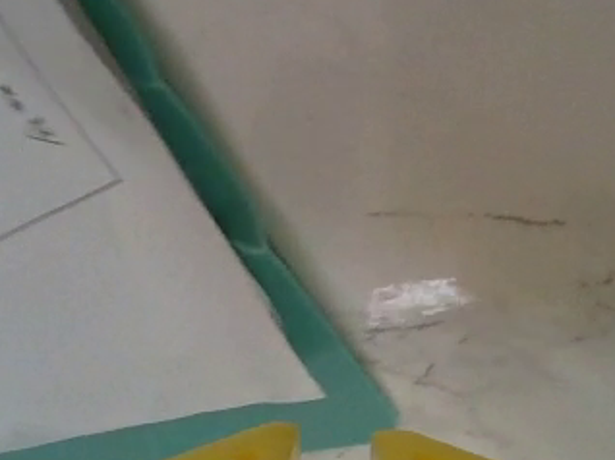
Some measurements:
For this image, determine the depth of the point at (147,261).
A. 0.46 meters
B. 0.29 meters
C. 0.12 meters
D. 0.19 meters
C. 0.12 meters
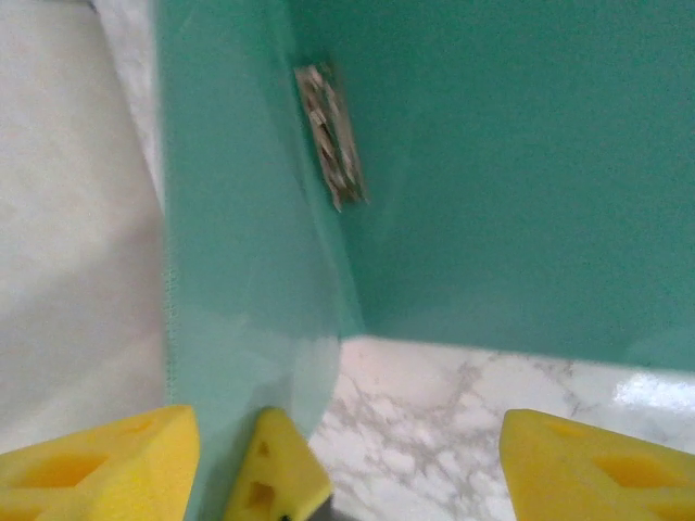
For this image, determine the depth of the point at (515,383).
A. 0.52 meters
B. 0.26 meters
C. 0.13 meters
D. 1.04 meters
B. 0.26 meters
